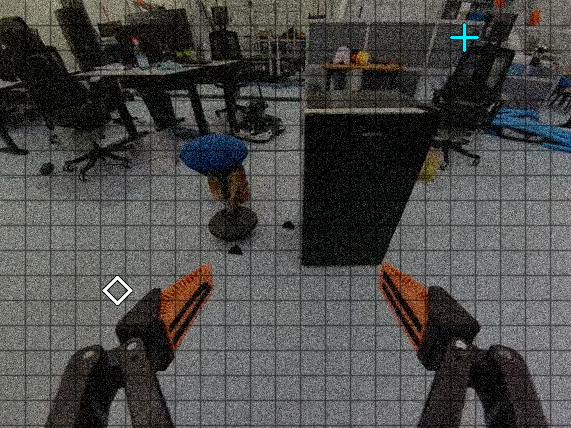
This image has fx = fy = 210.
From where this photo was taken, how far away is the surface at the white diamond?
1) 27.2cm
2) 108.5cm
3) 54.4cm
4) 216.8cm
2) 108.5cm
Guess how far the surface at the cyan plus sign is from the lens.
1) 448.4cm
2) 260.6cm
2) 260.6cm
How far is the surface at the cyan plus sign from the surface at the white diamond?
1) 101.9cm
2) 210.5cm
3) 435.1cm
3) 435.1cm
